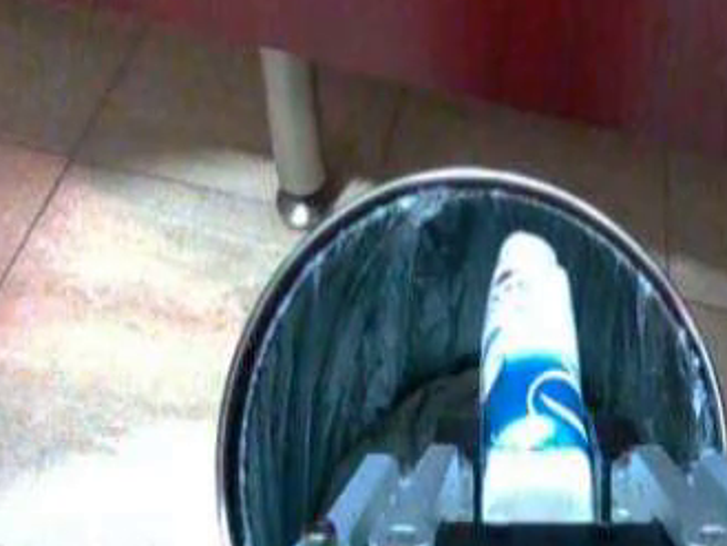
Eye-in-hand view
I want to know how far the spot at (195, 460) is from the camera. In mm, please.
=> 615
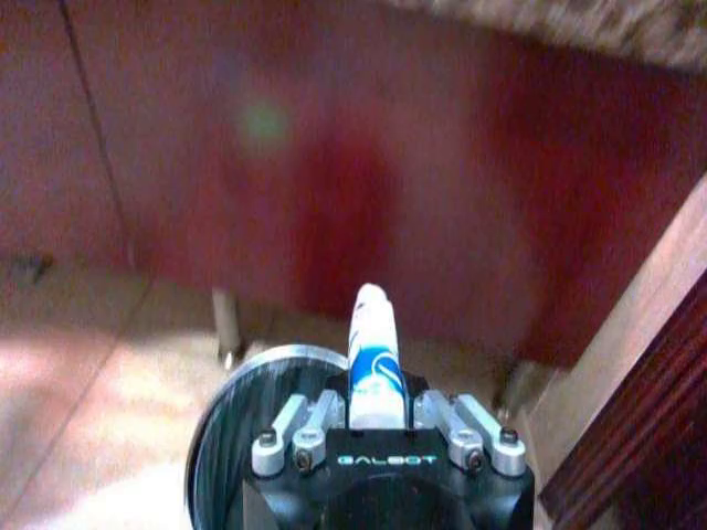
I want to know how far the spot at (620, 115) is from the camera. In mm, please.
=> 415
